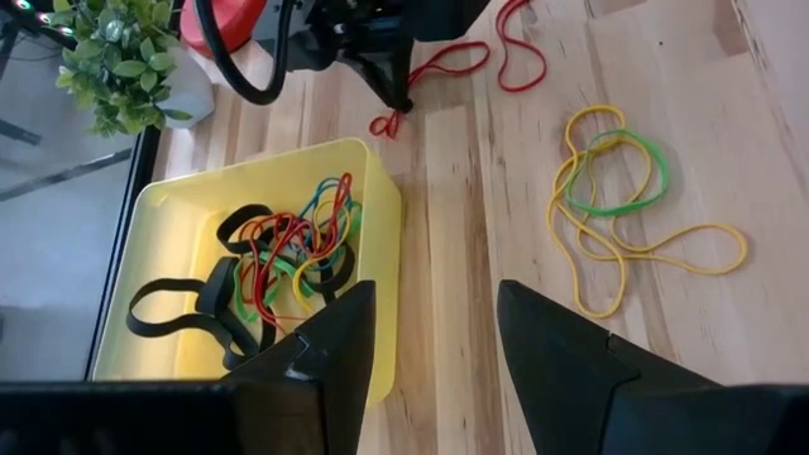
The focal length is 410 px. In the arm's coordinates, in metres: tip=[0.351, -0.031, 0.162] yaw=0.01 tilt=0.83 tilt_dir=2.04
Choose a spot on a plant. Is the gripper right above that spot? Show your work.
Plant: pixel (119, 65)
Spot straight below the gripper: (546, 351)
Gap right in the image ≈ -0.331 m
Gap up in the image ≈ 0.260 m
Image right, in the arm's axes = (cos(yaw), sin(yaw)) = (cos(0.01), sin(0.01)) = (1.000, 0.010)
Image up, in the arm's axes = (-sin(yaw), cos(yaw)) = (-0.010, 1.000)
Move = gap right * image right + gap up * image up = -0.331 * (1.000, 0.010) + 0.260 * (-0.010, 1.000) = (-0.334, 0.257) m
New position = tip + move = (0.351, -0.031) + (-0.334, 0.257) = (0.017, 0.226) m
Distance to move = sqrt((-0.334)^2 + 0.257^2) = 0.421 m
Lined up (within 0.02 m)? 0.421 >= 0.02, so no
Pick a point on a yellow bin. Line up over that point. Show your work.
Yellow bin: pixel (183, 206)
Spot straight below the gripper: (546, 351)
Gap right in the image ≈ -0.329 m
Gap up in the image ≈ 0.151 m
Image right, in the arm's axes = (cos(yaw), sin(yaw)) = (cos(0.01), sin(0.01)) = (1.000, 0.010)
Image up, in the arm's axes = (-sin(yaw), cos(yaw)) = (-0.010, 1.000)
Move = gap right * image right + gap up * image up = -0.329 * (1.000, 0.010) + 0.151 * (-0.010, 1.000) = (-0.331, 0.148) m
New position = tip + move = (0.351, -0.031) + (-0.331, 0.148) = (0.020, 0.117) m
Distance to move = sqrt((-0.331)^2 + 0.148^2) = 0.363 m
Lined up before the move (within 0.02 m)? 0.363 >= 0.02, so no
